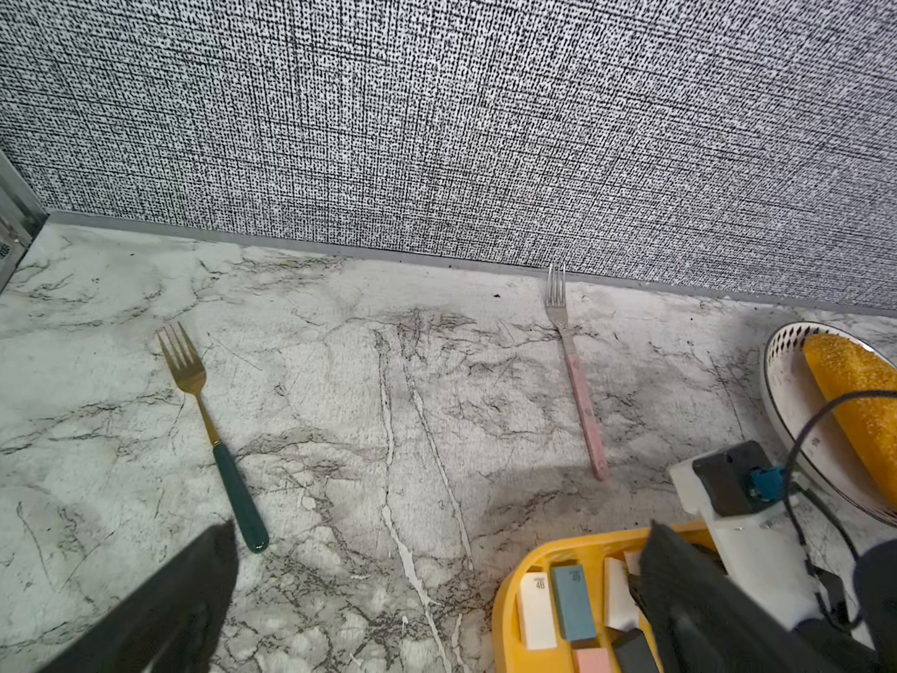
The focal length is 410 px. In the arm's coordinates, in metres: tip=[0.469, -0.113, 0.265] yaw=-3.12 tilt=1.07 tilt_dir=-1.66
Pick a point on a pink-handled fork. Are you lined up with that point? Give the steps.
Pink-handled fork: pixel (585, 405)
Where the gripper would land if lowered vertically: (361, 586)
Error right in the picture: about 0.201 m
Error up in the picture: about 0.139 m
Picture right, in the arm's axes = (cos(yaw), sin(yaw)) = (cos(-3.12), sin(-3.12)) = (-1.000, -0.022)
Picture up, in the arm's axes = (-sin(yaw), cos(yaw)) = (0.022, -1.000)
Move = error right * picture right + error up * picture up = 0.201 * (-1.000, -0.022) + 0.139 * (0.022, -1.000) = (-0.198, -0.143) m
New position = tip + move = (0.469, -0.113) + (-0.198, -0.143) = (0.271, -0.256) m
Length of the move = sqrt((-0.198)^2 + (-0.143)^2) = 0.244 m
Lined up (within 0.02 m)? 0.244 >= 0.02, so no
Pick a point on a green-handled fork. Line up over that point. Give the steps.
Green-handled fork: pixel (242, 504)
Where the gripper would land if lowered vertically: (361, 586)
Error right in the picture: about -0.092 m
Error up in the picture: about 0.046 m
Picture right, in the arm's axes = (cos(yaw), sin(yaw)) = (cos(-3.12), sin(-3.12)) = (-1.000, -0.022)
Picture up, in the arm's axes = (-sin(yaw), cos(yaw)) = (0.022, -1.000)
Move = error right * picture right + error up * picture up = -0.092 * (-1.000, -0.022) + 0.046 * (0.022, -1.000) = (0.093, -0.044) m
New position = tip + move = (0.469, -0.113) + (0.093, -0.044) = (0.562, -0.157) m
Length of the move = sqrt(0.093^2 + (-0.044)^2) = 0.103 m
Already lined up (within 0.02 m)? 0.103 >= 0.02, so no
